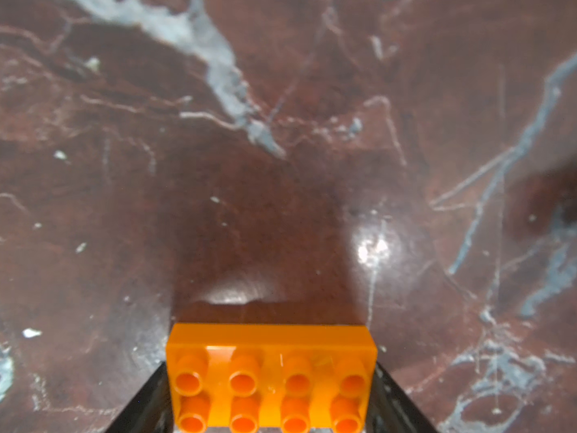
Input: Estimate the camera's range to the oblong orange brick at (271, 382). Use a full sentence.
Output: In this image, the depth of the oblong orange brick at (271, 382) is roughly 3.4 inches.
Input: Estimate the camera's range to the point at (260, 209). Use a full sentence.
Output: In this image, the depth of the point at (260, 209) is roughly 3.1 inches.
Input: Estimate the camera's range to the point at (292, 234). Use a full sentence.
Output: In this image, the depth of the point at (292, 234) is roughly 3.2 inches.
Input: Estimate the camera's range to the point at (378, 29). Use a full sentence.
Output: In this image, the depth of the point at (378, 29) is roughly 2.6 inches.
